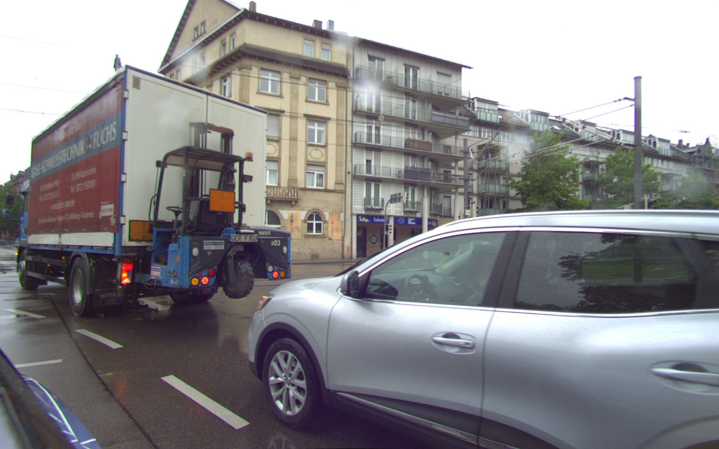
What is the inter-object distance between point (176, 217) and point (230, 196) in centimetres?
125

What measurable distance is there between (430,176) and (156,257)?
3174 cm

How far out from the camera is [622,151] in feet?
157

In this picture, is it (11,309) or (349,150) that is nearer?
(11,309)

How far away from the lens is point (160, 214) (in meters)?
5.59

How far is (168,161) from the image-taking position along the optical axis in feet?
17.4

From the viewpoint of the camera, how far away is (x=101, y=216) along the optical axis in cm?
584

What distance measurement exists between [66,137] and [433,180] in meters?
32.8

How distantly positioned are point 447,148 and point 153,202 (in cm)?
3964

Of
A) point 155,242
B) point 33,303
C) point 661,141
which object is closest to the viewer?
point 155,242

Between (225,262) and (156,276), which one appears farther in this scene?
(156,276)

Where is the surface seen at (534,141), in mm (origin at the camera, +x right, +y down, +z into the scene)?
(19883, -8752, 41254)

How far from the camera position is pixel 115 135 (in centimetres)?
557

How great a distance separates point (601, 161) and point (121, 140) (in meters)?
56.7

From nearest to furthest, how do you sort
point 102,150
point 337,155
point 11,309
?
point 102,150 → point 11,309 → point 337,155

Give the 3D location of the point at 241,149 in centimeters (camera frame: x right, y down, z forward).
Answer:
(-206, -132, 685)

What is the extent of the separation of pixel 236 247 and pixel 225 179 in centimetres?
126

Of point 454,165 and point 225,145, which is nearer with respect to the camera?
point 225,145

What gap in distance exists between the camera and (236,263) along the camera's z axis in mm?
5277

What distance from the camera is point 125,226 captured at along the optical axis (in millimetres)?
5314

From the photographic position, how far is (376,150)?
33.3 meters

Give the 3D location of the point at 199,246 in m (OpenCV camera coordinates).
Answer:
(-2.02, 0.29, 4.89)

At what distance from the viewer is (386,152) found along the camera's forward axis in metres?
33.8
